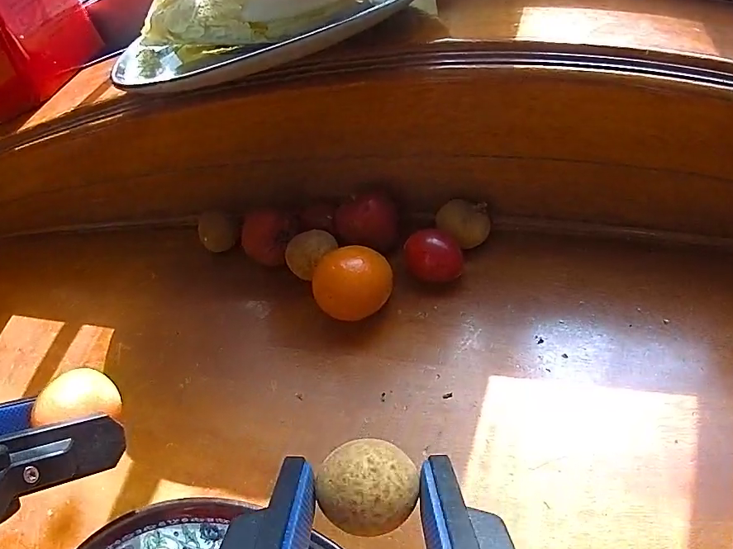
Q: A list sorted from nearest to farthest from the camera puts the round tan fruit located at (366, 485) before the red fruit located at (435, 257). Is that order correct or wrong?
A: Correct
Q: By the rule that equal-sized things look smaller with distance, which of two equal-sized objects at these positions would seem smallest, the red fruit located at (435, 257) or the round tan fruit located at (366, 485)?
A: The red fruit
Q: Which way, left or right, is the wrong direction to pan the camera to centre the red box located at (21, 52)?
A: Right
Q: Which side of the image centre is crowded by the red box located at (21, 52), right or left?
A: Left
